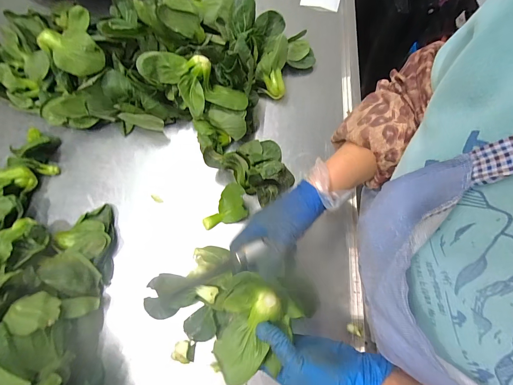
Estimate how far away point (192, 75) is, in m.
0.44
